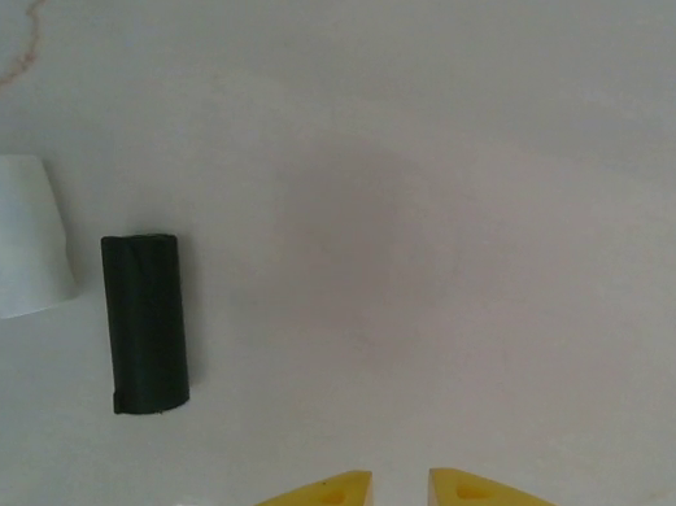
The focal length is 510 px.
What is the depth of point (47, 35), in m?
0.104
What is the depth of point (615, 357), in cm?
13.3
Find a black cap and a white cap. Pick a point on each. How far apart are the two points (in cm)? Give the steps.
Black cap: pixel (140, 264), depth ≈ 10.5 cm
White cap: pixel (22, 254), depth ≈ 10.1 cm
Offset across the image ≈ 2.2 cm
Depth offset = 10.5 − 10.1 = 0.4 cm
Straight-line distance = √(offset across the image² + depth offset²) = √(2.2² + 0.4²) = 2.2 cm
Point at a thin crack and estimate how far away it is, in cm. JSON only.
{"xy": [22, 62], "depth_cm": 10.4}
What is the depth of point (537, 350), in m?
0.131
